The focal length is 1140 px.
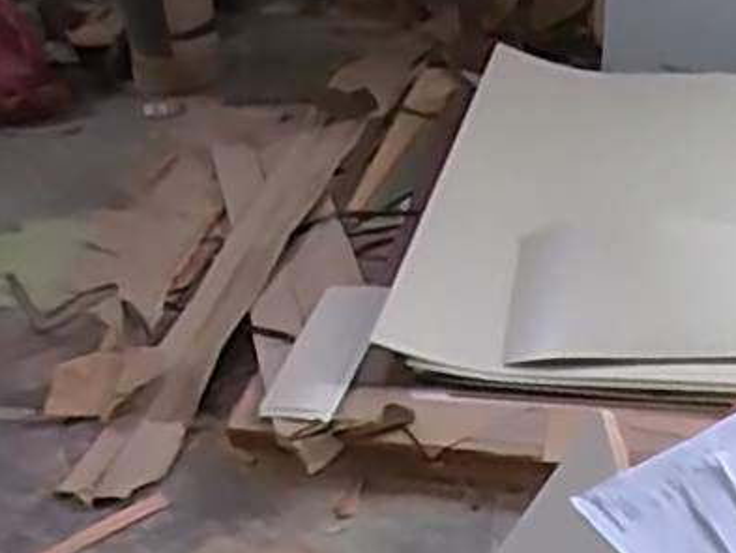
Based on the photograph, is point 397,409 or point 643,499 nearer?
point 643,499

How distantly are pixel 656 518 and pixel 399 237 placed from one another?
5.190ft

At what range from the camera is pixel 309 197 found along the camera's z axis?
8.405 ft

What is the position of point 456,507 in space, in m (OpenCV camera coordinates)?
(0.144, 0.380, 1.856)

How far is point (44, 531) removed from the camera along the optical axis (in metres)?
2.020

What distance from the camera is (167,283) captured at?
245.2cm

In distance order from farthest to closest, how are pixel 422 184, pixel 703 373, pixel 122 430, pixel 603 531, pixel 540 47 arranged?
pixel 540 47 > pixel 422 184 > pixel 122 430 > pixel 703 373 > pixel 603 531

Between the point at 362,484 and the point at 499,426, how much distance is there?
0.826ft

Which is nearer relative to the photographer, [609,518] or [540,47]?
[609,518]

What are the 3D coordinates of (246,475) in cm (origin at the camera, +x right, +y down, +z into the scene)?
(-20.7, 34.2, 197.6)

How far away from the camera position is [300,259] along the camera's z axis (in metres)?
2.332

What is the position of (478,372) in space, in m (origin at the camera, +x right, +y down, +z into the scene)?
(0.195, 0.169, 2.012)

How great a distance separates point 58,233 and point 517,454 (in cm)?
132.8

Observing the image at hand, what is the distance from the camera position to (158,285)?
97.52 inches

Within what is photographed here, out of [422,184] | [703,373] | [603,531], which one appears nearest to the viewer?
[603,531]

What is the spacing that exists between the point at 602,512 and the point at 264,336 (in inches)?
57.68

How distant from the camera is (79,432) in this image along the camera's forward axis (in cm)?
219.4

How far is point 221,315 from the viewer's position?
2343 mm

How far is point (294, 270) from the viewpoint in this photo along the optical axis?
232.7 centimetres

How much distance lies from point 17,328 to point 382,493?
103.8 centimetres

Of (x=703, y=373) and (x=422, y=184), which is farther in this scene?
(x=422, y=184)

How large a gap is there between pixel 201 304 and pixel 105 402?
0.943 ft

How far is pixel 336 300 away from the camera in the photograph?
2221 millimetres
